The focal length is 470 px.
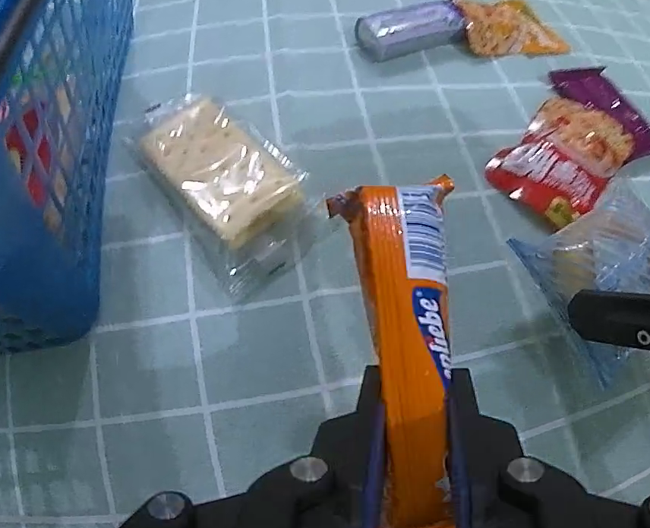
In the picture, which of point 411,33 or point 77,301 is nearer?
point 77,301

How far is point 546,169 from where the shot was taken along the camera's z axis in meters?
0.207

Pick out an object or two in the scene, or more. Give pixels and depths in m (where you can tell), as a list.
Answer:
- clear cracker pack [219, 174]
- orange snack bar [406, 310]: 0.105 m

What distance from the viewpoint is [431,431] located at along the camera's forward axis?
3.82 inches

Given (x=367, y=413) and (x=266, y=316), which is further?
(x=266, y=316)

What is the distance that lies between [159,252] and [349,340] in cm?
8.6

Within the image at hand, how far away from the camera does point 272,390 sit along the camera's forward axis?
0.165m

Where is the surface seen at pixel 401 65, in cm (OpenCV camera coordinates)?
(4.0, -11.2, 24.6)

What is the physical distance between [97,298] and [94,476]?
0.069m

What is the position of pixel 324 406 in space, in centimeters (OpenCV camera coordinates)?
(-0.1, 5.1, 16.3)

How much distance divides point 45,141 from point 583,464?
224 mm

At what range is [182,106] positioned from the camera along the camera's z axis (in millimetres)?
213

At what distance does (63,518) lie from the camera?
137 mm

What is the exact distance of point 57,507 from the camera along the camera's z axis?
0.453 ft

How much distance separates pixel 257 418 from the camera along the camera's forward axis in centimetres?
16.0

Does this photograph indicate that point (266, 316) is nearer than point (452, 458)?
No

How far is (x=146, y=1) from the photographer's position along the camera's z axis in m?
0.268

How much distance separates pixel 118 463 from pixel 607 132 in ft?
0.941
